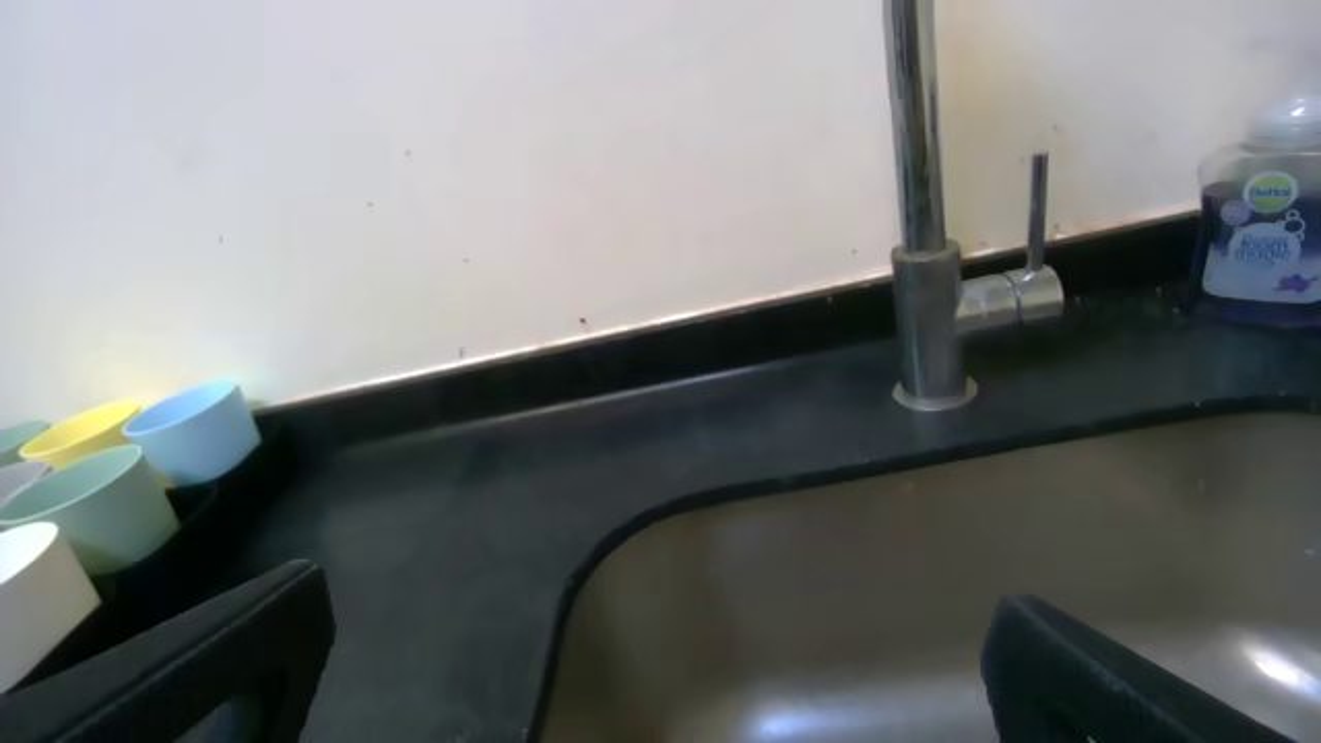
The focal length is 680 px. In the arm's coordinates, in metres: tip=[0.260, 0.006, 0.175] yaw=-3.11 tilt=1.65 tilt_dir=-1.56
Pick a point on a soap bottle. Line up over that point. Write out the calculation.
Soap bottle: at (1260, 246)
Spot straight below the gripper: below the image
Offset right in the image ~ 0.279 m
Offset up in the image ~ 0.296 m
Image right, in the arm's axes = (cos(yaw), sin(yaw)) = (cos(-3.11), sin(-3.11)) = (-1.000, -0.032)
Image up, in the arm's axes = (-sin(yaw), cos(yaw)) = (0.032, -1.000)
Move = offset right * image right + offset up * image up = 0.279 * (-1.000, -0.032) + 0.296 * (0.032, -1.000) = (-0.270, -0.305) m
New position = tip + move = (0.260, 0.006) + (-0.270, -0.305) = (-0.010, -0.299) m
Length of the move = sqrt((-0.270)**2 + (-0.305)**2) = 0.407 m
Lined up to begin with (within 0.02 m)? 0.407 >= 0.02, so no
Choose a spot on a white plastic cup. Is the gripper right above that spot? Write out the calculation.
White plastic cup: at (48, 595)
Spot straight below the gripper: below the image
Offset right in the image ~ -0.368 m
Offset up in the image ~ 0.154 m
Image right, in the arm's axes = (cos(yaw), sin(yaw)) = (cos(-3.11), sin(-3.11)) = (-1.000, -0.032)
Image up, in the arm's axes = (-sin(yaw), cos(yaw)) = (0.032, -1.000)
Move = offset right * image right + offset up * image up = -0.368 * (-1.000, -0.032) + 0.154 * (0.032, -1.000) = (0.373, -0.142) m
New position = tip + move = (0.260, 0.006) + (0.373, -0.142) = (0.633, -0.136) m
Length of the move = sqrt(0.373**2 + (-0.142)**2) = 0.399 m
Lined up (within 0.02 m)? 0.399 >= 0.02, so no
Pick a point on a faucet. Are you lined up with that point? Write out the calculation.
Faucet: at (946, 306)
Spot straight below the gripper: below the image
Offset right in the image ~ 0.110 m
Offset up in the image ~ 0.269 m
Image right, in the arm's axes = (cos(yaw), sin(yaw)) = (cos(-3.11), sin(-3.11)) = (-1.000, -0.032)
Image up, in the arm's axes = (-sin(yaw), cos(yaw)) = (0.032, -1.000)
Move = offset right * image right + offset up * image up = 0.110 * (-1.000, -0.032) + 0.269 * (0.032, -1.000) = (-0.101, -0.273) m
New position = tip + move = (0.260, 0.006) + (-0.101, -0.273) = (0.159, -0.267) m
Length of the move = sqrt((-0.101)**2 + (-0.273)**2) = 0.291 m
Lined up (within 0.02 m)? 0.291 >= 0.02, so no
